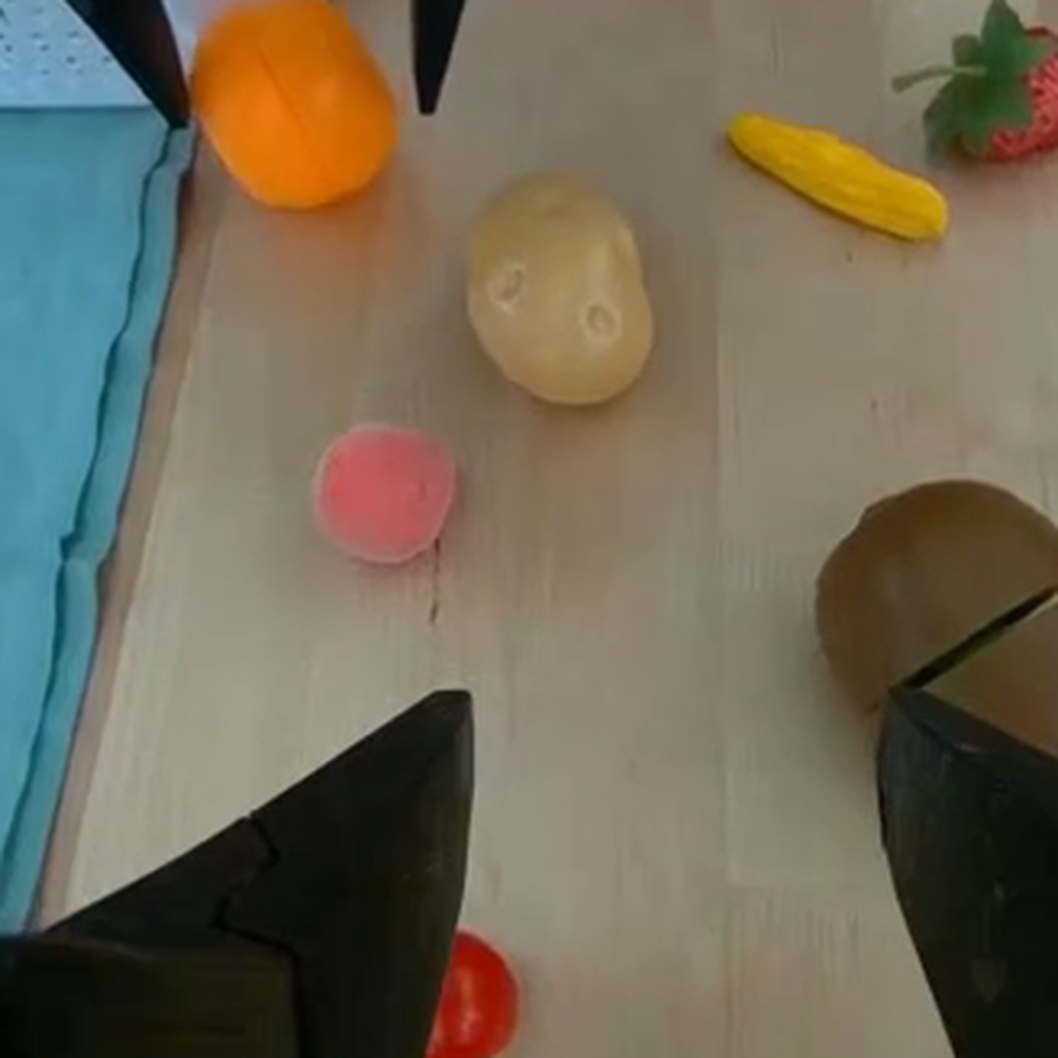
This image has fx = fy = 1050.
**How wide must the gripper open to fit around the potato @ x=559, y=291?
A. 7 centimetres B. 4 centimetres C. 2 centimetres**
B.

**What is the distance between the camera and the small red-and-green toy strawberry @ x=1011, y=111?
A. 26 centimetres B. 49 centimetres C. 7 centimetres D. 13 centimetres**
A.

**Quick one: depth of the potato @ x=559, y=291?
A. 13 centimetres B. 7 centimetres C. 23 centimetres**
C.

